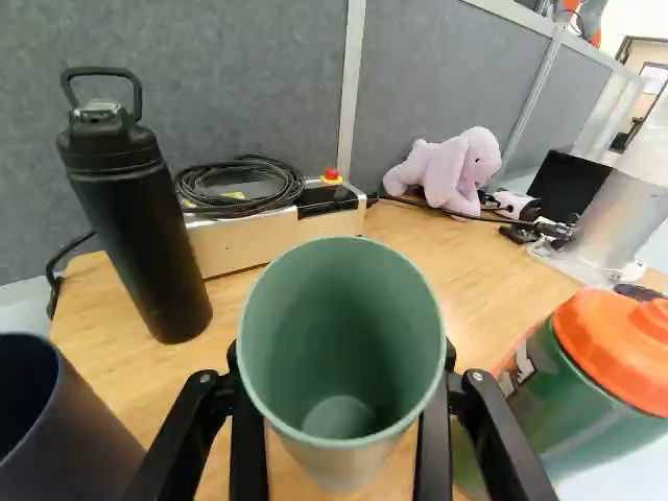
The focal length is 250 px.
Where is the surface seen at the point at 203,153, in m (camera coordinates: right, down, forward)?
(-0.265, -0.201, 0.469)

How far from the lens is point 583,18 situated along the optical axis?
136.9 centimetres

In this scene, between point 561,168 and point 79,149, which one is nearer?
point 79,149

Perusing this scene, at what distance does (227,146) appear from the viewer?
485 millimetres

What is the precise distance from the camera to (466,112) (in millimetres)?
791

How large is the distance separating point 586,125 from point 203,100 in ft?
6.604

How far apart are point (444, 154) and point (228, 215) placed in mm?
497

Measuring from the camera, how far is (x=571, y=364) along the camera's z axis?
12.2 cm

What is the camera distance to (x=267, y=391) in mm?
122

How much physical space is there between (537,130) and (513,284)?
107.6 centimetres

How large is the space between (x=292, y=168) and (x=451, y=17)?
0.550 meters

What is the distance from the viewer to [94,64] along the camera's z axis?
0.334 m

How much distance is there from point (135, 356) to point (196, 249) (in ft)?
0.487

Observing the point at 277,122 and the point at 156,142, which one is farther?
the point at 277,122

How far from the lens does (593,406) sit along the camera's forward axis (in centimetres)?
11.5

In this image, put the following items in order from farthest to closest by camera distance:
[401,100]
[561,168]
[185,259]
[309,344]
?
[561,168] > [401,100] > [185,259] > [309,344]

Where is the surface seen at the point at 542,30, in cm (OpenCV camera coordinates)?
(62.3, -71.9, 74.6)

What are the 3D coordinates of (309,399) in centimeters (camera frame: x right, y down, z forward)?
(-2.8, 11.5, 20.5)

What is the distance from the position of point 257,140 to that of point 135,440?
0.503 metres

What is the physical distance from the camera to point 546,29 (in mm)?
753

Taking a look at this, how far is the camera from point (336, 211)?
44.8 cm

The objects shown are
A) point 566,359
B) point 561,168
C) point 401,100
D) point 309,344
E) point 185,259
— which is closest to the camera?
point 566,359

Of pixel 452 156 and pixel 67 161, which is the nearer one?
pixel 67 161
